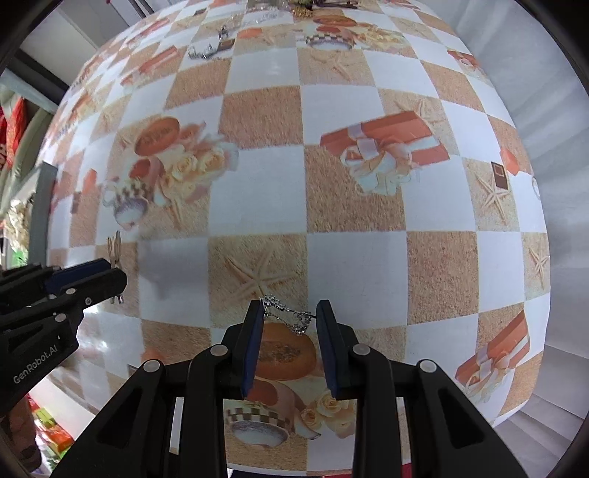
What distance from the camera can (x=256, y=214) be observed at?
0.145m

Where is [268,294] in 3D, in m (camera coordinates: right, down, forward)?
(-0.013, 0.028, 0.140)

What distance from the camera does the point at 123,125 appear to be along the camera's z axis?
6.68 inches

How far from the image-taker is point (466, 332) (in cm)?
12.2

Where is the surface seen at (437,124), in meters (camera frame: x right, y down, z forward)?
(0.127, -0.107, 0.139)

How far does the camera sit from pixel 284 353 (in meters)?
0.136

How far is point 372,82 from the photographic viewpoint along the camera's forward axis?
147 millimetres

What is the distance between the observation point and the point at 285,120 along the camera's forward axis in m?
0.150

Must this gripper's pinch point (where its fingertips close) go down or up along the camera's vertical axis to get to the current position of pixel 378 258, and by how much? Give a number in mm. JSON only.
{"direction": "up", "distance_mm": 31}

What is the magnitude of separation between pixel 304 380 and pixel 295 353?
0.021 meters

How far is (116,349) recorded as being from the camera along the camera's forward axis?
0.148m

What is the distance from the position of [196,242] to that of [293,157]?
0.293ft

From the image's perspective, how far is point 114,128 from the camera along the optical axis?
0.562ft

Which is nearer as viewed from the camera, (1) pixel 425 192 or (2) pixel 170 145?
(1) pixel 425 192

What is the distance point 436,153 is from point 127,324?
288 mm

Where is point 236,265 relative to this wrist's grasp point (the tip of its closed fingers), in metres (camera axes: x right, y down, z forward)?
(-0.035, -0.027, 0.015)

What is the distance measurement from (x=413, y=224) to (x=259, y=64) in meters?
0.195

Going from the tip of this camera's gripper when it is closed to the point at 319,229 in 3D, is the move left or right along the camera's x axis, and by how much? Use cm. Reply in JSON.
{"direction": "right", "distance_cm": 1.8}

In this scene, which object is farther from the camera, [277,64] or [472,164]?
[277,64]

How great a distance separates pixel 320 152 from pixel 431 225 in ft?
0.304

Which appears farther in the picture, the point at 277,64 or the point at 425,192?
the point at 277,64

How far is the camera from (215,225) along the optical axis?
14.8 cm

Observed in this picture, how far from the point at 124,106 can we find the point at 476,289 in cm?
39.7

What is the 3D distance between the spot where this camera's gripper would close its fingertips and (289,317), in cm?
1.0

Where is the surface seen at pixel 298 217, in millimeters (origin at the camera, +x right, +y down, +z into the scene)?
(6, -21, 143)
